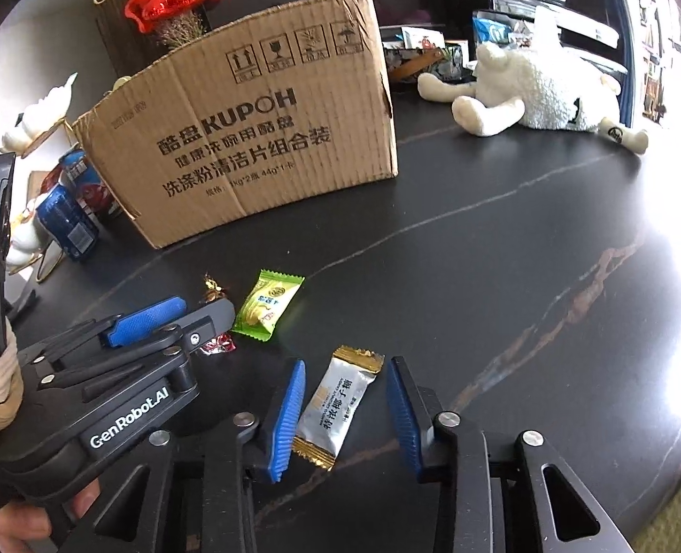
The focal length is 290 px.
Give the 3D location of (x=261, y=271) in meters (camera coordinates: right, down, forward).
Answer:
(-0.051, -0.004, 0.183)

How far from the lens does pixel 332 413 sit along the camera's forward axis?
0.119 metres

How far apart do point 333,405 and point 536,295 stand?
0.414 feet

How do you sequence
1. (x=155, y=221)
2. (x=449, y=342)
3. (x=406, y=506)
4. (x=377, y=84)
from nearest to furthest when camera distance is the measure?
(x=406, y=506) → (x=449, y=342) → (x=377, y=84) → (x=155, y=221)

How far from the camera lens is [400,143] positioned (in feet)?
0.871

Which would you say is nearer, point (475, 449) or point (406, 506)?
point (475, 449)

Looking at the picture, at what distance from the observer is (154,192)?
19.1cm

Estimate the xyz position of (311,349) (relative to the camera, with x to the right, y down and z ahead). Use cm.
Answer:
(-1.6, 3.8, 14.9)

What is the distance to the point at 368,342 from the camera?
144 millimetres

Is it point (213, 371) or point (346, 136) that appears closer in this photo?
point (213, 371)

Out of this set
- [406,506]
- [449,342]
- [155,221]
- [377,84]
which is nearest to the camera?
[406,506]

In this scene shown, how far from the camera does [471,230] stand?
0.177 m

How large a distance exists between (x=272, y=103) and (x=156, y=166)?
100mm

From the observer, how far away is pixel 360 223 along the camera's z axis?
20.1 cm

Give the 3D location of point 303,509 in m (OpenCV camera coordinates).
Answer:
(-0.017, 0.104, 0.098)

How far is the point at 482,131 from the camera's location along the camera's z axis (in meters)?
0.242

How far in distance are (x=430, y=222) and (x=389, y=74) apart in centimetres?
33.1

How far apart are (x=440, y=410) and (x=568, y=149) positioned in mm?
325

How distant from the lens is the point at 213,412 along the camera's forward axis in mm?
135

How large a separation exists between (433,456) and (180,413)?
0.142m

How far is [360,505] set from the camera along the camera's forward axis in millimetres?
96

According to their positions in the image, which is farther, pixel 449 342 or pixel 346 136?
pixel 346 136

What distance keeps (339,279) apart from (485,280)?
0.285 ft
